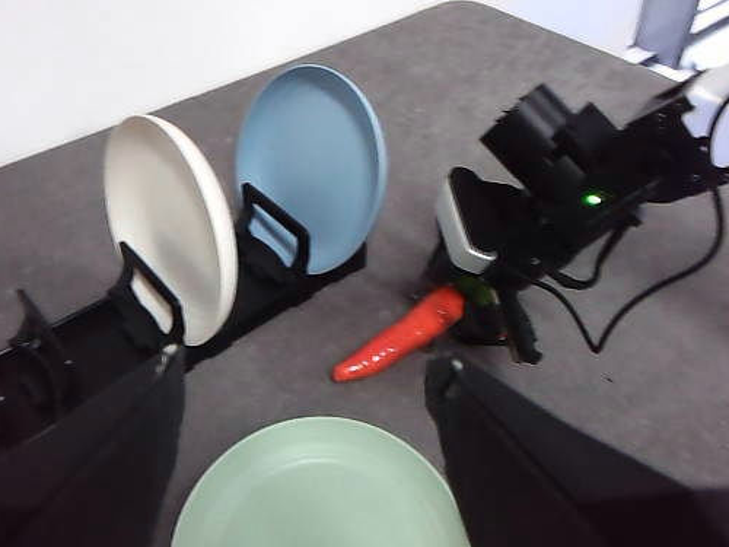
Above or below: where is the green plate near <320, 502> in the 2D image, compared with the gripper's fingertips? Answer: below
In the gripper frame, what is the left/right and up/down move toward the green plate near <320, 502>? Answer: right: 0.9 cm, down: 29.0 cm
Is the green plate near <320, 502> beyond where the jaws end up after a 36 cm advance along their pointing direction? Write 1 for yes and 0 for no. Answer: 0
